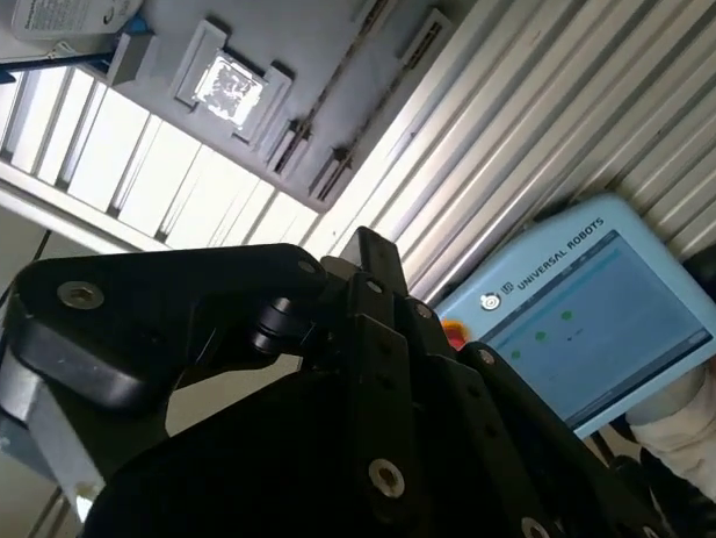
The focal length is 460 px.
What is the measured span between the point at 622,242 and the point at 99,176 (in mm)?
403

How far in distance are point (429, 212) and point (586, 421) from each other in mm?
275

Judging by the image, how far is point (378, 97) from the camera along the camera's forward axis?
31.6 cm

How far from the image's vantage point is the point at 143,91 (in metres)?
0.306

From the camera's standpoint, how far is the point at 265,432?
0.233 ft

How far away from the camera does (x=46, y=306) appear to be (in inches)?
2.65

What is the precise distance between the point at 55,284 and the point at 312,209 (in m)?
0.288

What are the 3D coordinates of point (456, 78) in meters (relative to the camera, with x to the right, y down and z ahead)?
(0.069, -0.132, 0.319)

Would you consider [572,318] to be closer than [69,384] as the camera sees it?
No

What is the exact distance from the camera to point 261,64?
0.301m

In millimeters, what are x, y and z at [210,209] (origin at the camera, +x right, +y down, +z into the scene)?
(-115, -46, 358)

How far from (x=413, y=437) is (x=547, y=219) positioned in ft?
1.033

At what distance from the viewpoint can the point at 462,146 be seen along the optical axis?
1.128ft

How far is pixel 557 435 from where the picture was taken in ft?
0.312

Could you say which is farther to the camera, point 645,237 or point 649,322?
point 649,322

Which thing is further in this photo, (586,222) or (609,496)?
(586,222)

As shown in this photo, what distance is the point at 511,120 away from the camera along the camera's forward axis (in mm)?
336

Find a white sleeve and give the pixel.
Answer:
[679, 423]
